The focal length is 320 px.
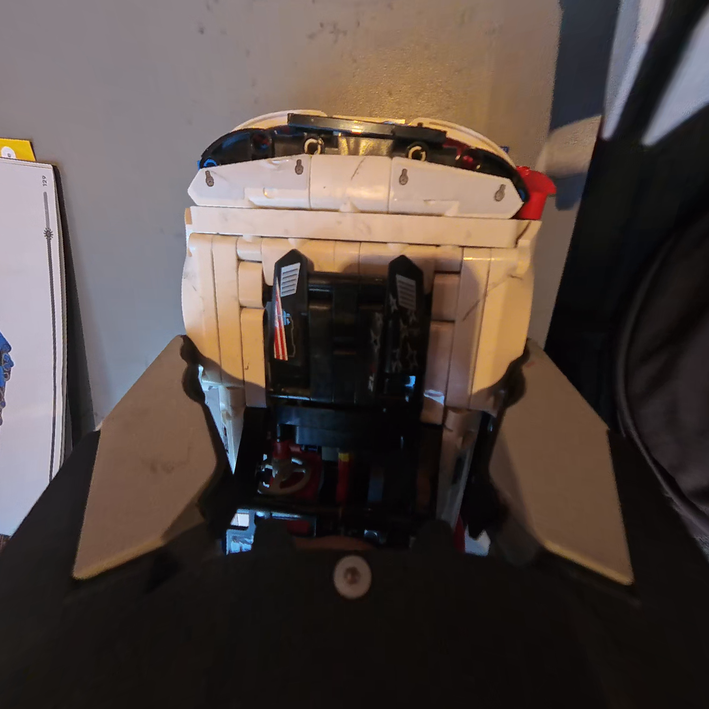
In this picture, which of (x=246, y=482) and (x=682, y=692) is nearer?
(x=682, y=692)

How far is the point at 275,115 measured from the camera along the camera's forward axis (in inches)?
4.05

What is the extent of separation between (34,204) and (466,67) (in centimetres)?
22.8

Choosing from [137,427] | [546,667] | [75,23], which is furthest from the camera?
[75,23]

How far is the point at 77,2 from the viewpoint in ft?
0.475

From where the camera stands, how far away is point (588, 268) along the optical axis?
251 mm

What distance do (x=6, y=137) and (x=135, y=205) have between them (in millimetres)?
72

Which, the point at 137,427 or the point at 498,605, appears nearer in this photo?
the point at 498,605

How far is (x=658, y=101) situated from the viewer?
90 millimetres

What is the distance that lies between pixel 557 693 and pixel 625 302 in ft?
0.915

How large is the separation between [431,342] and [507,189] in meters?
0.050

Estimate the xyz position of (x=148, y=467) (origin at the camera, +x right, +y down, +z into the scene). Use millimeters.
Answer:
(-46, 25, 71)

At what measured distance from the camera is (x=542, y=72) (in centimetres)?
13.4

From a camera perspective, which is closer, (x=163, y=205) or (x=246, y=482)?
(x=246, y=482)

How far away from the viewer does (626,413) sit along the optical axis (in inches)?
9.43

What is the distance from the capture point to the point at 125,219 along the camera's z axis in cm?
17.3

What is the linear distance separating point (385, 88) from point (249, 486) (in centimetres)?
17.7

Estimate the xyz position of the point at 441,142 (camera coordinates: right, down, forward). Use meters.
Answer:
(0.027, -0.065, 0.097)

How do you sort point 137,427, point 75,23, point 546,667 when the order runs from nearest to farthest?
point 546,667, point 137,427, point 75,23

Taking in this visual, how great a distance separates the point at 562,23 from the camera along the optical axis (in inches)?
5.04

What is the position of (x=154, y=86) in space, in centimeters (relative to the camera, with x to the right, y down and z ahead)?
(-9.5, -12.7, 15.2)

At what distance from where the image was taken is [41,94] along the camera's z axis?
15.8 centimetres

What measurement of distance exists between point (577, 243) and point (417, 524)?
0.251 meters
